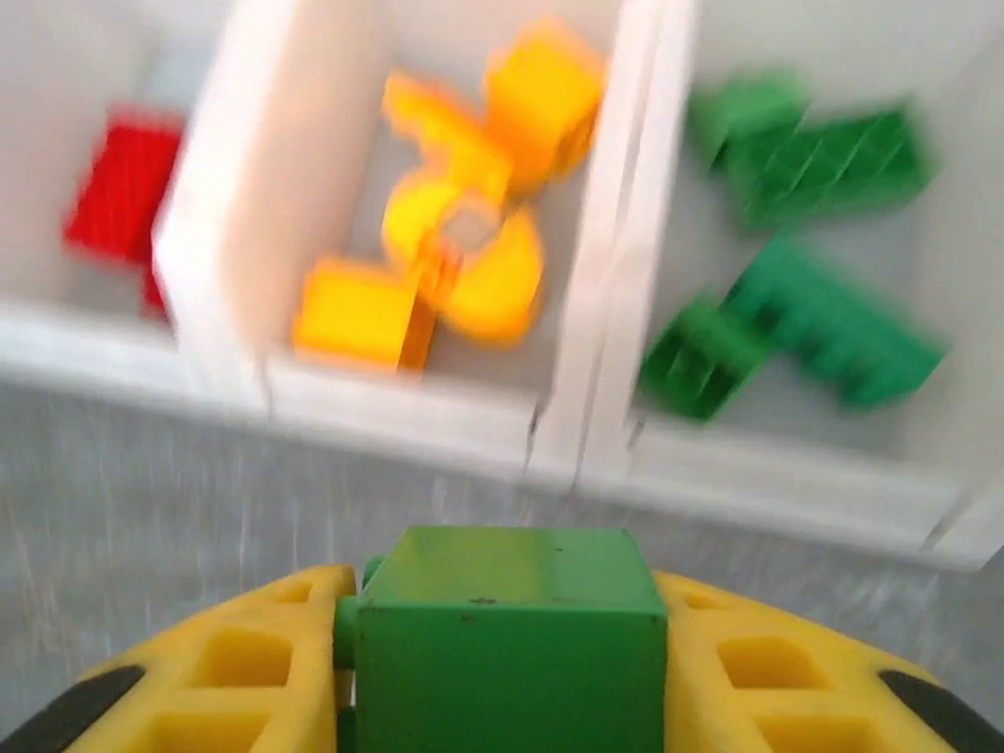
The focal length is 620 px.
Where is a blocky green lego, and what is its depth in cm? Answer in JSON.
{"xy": [490, 639], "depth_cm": 6.4}
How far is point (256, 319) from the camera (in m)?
0.198
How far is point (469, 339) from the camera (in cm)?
23.6
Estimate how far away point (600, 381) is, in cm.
16.6
